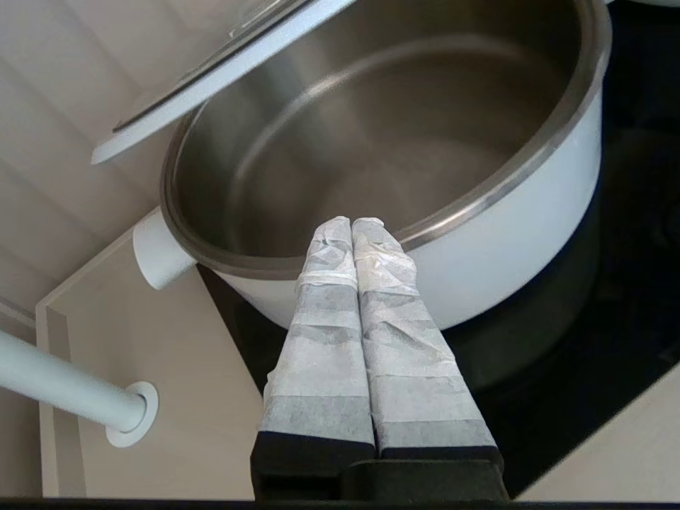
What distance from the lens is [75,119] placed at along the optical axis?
17.93 inches

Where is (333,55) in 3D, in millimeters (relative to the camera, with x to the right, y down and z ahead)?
(-7, -196, 455)

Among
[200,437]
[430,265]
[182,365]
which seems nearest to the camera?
[430,265]

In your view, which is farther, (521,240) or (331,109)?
(331,109)

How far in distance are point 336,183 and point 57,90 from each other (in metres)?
0.289

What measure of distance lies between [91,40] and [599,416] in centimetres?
51.1

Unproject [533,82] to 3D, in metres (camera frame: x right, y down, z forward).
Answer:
(0.147, -0.131, 0.360)

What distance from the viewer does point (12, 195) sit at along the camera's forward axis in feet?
1.514

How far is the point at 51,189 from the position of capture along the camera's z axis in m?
0.477

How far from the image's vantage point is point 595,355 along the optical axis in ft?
0.908

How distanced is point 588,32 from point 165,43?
1.257 feet

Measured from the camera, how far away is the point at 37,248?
502 millimetres

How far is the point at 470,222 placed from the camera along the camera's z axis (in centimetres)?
23.6

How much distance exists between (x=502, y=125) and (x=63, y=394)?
15.77 inches

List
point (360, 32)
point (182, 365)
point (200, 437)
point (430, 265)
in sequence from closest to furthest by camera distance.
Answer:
point (430, 265) < point (200, 437) < point (182, 365) < point (360, 32)

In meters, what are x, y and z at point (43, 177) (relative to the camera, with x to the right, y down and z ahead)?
(-0.313, -0.082, 0.467)

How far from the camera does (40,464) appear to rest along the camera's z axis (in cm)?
39.4

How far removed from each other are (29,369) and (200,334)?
0.131m

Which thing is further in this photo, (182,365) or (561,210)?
(182,365)

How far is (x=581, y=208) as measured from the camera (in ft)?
0.992

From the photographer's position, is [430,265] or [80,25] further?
[80,25]

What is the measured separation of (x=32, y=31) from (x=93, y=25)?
0.172ft

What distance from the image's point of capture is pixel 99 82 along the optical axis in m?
0.451
